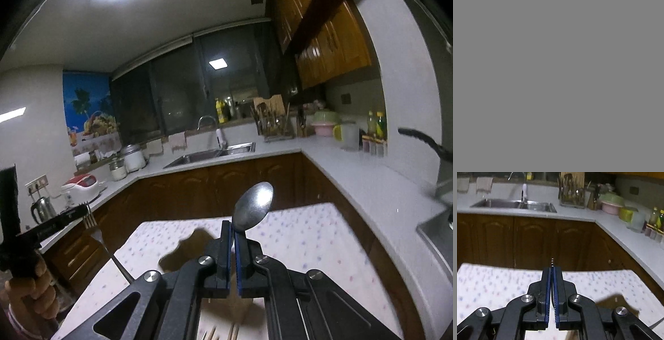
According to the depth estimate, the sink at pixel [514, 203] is 1.42 m from the camera.
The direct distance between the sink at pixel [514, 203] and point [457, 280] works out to 1.19 m.
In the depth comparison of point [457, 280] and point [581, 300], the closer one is point [581, 300].
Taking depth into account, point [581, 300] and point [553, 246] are 1.24 m apart.
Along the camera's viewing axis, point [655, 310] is 0.43 m out.
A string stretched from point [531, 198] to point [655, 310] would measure 1.56 m.
